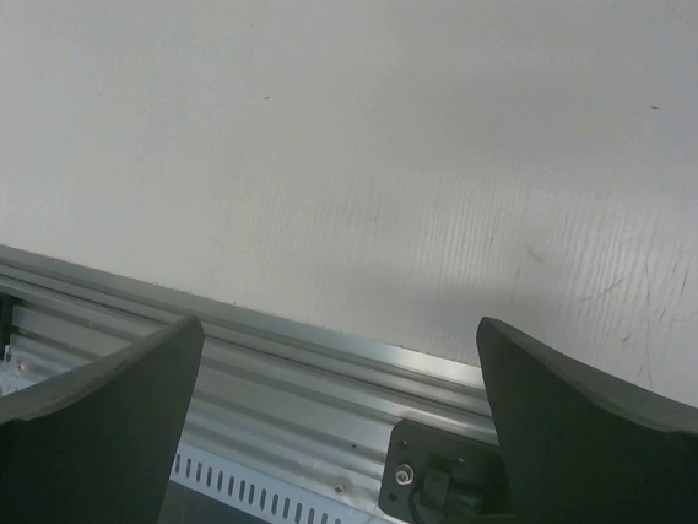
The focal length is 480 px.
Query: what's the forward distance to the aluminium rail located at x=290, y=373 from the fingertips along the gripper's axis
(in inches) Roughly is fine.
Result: 4
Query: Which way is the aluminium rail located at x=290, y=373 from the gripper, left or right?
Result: left
